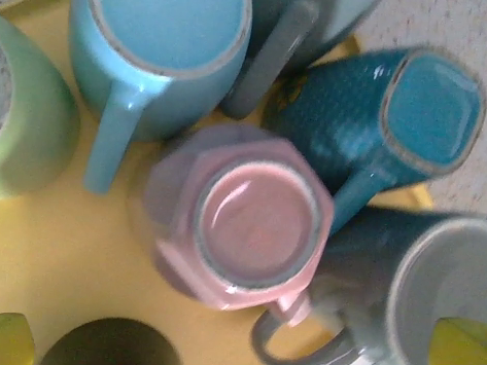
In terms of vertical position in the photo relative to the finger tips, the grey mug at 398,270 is further up.
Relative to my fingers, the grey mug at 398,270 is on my right.
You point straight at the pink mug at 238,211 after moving 0.3 centimetres to the right and 0.4 centimetres up.
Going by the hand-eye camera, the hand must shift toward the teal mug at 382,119 up.
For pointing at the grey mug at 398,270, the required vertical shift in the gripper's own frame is down.
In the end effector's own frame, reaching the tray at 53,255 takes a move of 10.0 centimetres to the left, 6.2 centimetres down and 11.5 centimetres forward.
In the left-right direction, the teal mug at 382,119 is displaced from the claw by 6.1 centimetres to the right.
